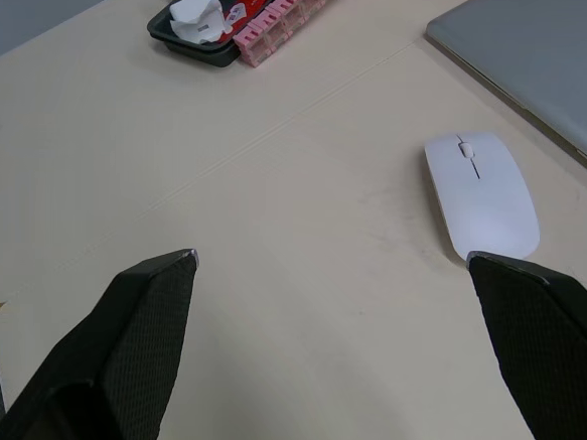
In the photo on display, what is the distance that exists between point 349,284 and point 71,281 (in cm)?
22.8

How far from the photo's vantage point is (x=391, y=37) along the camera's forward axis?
402mm

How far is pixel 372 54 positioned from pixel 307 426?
33.7 centimetres

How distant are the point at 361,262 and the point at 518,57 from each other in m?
0.225

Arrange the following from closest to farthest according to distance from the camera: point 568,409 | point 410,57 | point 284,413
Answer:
1. point 568,409
2. point 284,413
3. point 410,57

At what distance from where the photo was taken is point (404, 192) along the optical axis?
0.291 m

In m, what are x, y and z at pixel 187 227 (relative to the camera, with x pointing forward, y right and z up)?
(0.323, -0.086, -0.006)

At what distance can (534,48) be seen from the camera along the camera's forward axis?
33.0cm

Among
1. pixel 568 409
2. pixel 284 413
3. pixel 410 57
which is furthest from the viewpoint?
pixel 410 57

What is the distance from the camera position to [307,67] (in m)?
0.404

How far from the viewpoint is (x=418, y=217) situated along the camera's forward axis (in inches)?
10.89

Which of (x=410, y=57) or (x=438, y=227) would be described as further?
(x=410, y=57)

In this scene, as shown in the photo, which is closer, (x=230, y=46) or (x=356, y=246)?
(x=356, y=246)

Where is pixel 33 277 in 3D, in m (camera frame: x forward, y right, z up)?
(0.334, -0.223, -0.049)

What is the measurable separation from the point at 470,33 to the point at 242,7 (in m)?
0.243

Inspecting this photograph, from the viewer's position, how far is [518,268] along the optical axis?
80 millimetres

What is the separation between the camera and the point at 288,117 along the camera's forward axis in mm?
369

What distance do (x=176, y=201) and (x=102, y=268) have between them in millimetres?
81

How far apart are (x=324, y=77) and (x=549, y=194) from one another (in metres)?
0.226

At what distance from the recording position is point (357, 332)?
0.242 meters

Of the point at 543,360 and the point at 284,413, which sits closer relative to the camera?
the point at 543,360

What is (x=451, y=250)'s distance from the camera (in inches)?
10.15

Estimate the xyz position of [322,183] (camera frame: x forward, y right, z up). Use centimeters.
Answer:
(31.4, 2.3, 2.8)
